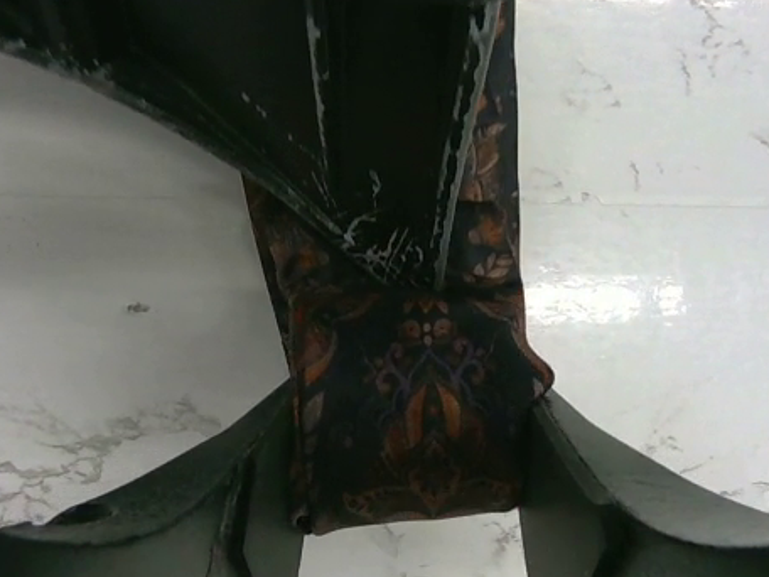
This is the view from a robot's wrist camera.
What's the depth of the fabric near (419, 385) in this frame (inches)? 5.0
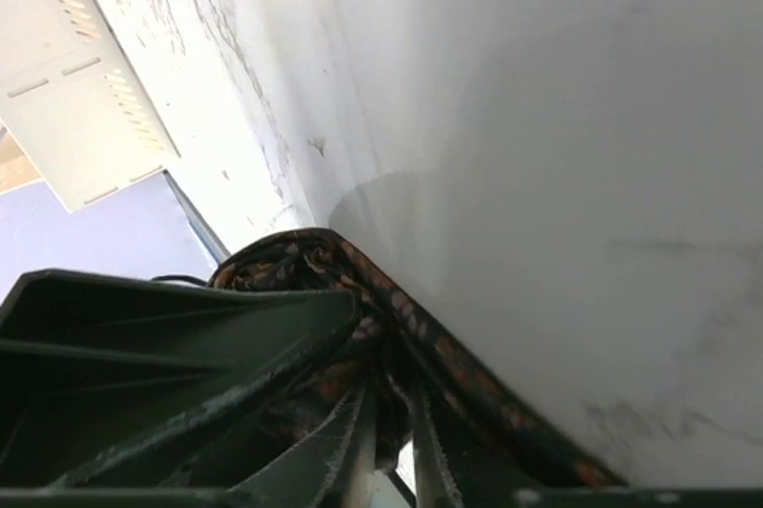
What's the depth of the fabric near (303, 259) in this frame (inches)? 6.3
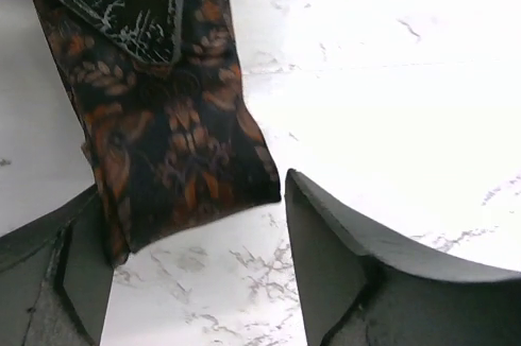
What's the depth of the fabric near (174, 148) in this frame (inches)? 4.8
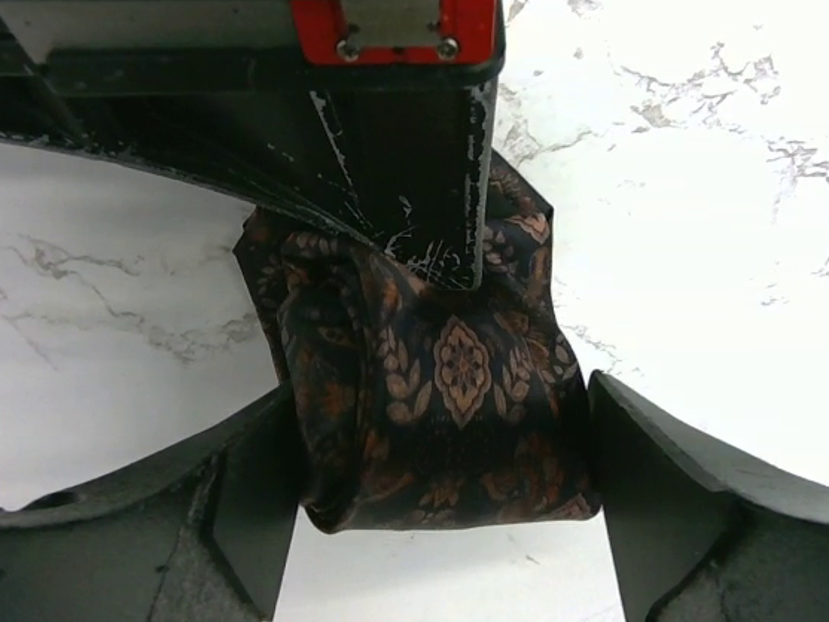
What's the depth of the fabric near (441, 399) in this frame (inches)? 4.6
